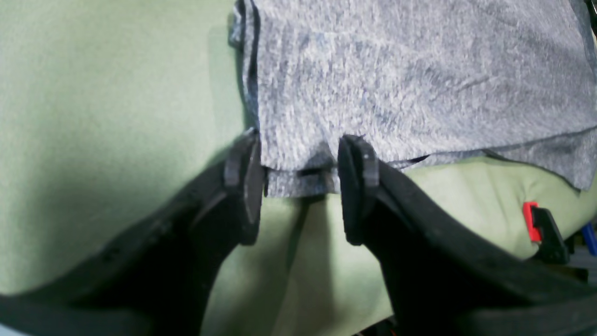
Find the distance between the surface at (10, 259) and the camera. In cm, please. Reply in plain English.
I'd estimate 8.4 cm.
